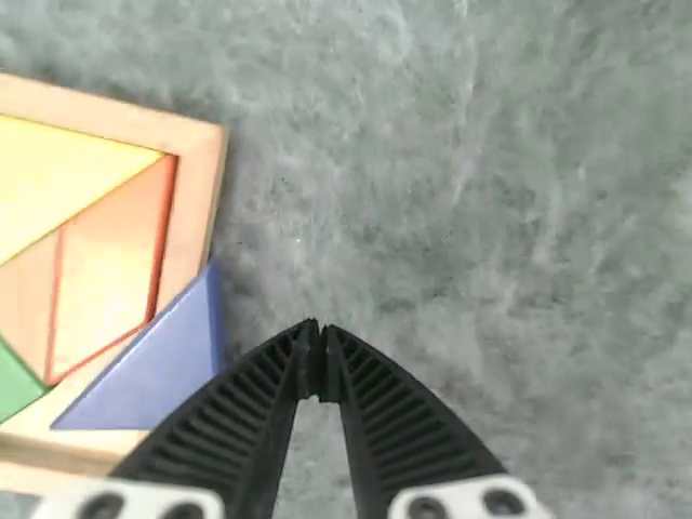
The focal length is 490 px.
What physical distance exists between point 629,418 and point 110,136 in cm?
18.0

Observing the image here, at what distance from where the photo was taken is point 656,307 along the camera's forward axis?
15.2cm

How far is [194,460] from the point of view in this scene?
0.082 meters

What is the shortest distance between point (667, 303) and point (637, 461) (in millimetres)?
56

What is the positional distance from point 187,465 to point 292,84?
0.100 m

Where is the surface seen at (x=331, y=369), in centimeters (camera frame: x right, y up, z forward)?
(-0.6, -2.6, 11.6)

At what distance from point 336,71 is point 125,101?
5.9 centimetres

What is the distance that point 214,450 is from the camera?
84 millimetres

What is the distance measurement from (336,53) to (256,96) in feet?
0.083

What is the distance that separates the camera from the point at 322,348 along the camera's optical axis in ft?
0.416

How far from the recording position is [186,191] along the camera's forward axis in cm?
13.5

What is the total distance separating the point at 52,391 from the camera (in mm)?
152

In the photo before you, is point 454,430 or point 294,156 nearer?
point 454,430

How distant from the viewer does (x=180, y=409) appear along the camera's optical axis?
0.305ft

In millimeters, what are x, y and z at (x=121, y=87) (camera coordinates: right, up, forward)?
(-65, 48, 136)

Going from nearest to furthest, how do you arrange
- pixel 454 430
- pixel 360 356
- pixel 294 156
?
pixel 454 430, pixel 360 356, pixel 294 156

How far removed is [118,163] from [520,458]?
15.4 centimetres

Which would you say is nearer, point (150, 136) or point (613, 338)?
point (150, 136)

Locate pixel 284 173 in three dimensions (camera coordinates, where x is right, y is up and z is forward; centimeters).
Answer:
(-2.1, 2.5, 14.2)

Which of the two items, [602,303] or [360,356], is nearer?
[360,356]

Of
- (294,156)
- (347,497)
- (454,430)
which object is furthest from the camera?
(347,497)

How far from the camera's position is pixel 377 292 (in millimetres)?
150

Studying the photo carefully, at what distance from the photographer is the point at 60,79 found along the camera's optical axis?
0.135 m
